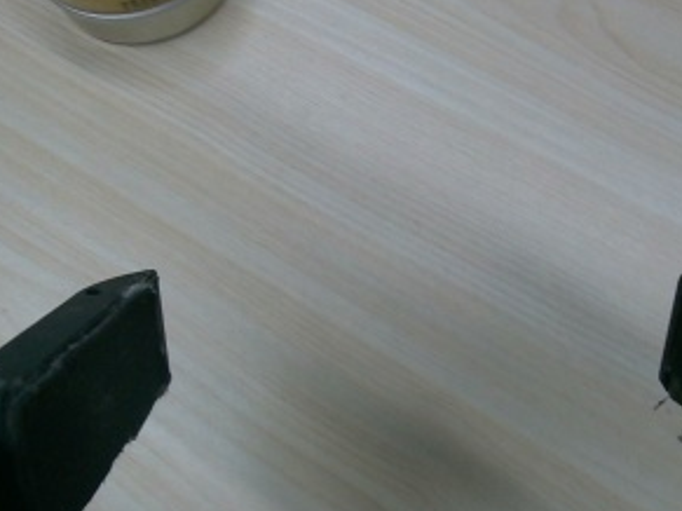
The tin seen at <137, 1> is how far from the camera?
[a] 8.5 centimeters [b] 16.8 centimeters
b

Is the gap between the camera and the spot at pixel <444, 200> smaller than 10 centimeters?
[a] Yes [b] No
b

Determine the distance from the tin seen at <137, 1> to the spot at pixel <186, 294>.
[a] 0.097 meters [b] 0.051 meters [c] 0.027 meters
a

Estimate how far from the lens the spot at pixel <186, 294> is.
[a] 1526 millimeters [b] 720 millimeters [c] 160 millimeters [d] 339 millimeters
c

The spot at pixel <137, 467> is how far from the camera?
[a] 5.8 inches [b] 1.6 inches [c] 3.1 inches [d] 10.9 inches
a

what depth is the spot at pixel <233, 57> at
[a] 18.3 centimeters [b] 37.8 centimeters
a

